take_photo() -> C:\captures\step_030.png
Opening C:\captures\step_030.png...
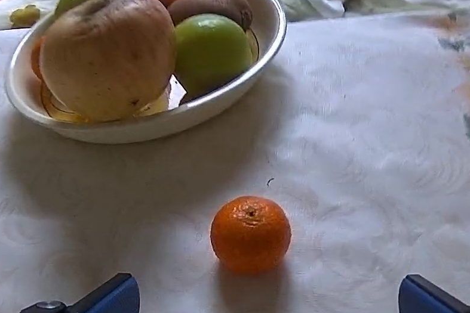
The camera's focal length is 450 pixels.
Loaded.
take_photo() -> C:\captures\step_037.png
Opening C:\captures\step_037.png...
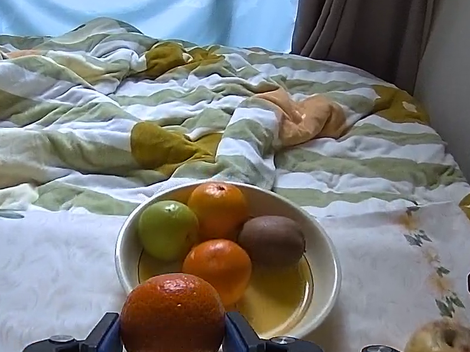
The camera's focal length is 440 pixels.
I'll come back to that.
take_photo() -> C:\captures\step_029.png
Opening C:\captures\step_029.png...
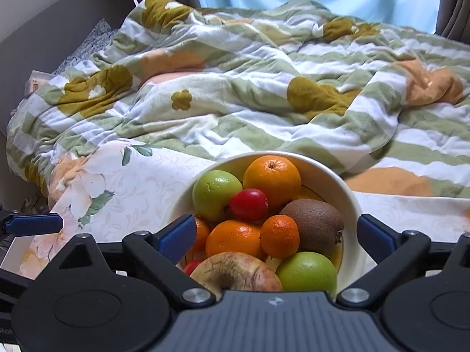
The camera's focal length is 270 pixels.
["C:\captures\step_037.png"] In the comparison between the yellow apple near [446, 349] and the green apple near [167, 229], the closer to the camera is the yellow apple.
